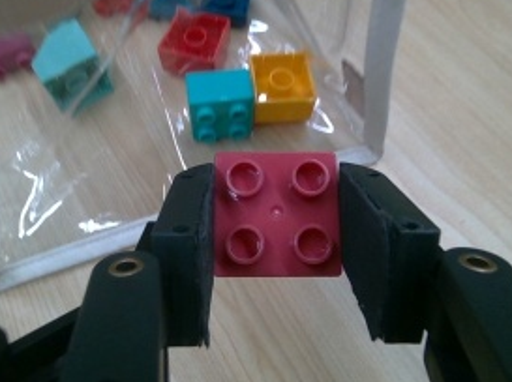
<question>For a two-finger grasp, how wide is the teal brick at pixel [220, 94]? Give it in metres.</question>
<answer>0.030 m</answer>
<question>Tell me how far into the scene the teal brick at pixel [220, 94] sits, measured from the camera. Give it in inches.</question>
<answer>7.7 in</answer>
